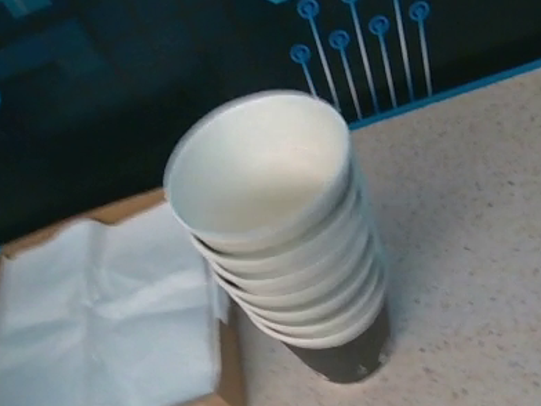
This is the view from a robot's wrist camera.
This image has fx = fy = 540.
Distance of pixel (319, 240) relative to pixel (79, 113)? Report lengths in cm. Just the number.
35.9
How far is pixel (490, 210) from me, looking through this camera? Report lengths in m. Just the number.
0.432
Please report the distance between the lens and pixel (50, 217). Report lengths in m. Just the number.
0.612
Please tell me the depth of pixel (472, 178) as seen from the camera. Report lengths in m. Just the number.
0.456
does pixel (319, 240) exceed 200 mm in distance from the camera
Yes.
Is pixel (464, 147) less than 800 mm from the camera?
Yes.
